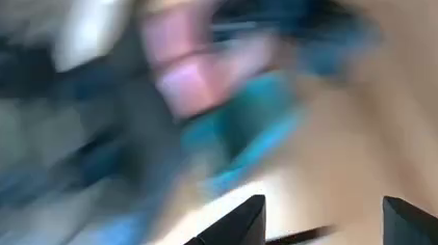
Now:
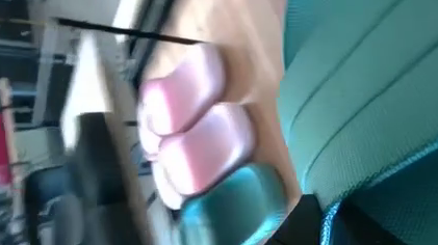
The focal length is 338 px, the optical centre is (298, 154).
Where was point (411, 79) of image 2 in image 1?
out of view
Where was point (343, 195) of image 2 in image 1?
moved
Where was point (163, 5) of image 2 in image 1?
out of view
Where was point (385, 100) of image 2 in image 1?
out of view
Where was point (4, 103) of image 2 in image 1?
out of view
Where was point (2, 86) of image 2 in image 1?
out of view
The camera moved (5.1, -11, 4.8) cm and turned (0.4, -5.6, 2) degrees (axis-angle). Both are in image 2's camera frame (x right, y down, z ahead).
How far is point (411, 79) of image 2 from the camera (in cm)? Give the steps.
Same point in image 1: out of view, so can't triangulate
Estimated depth ~ 10.4 cm
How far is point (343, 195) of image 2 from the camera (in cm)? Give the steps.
Same point in image 1: it moved, so can't triangulate
Estimated depth ~ 10.0 cm
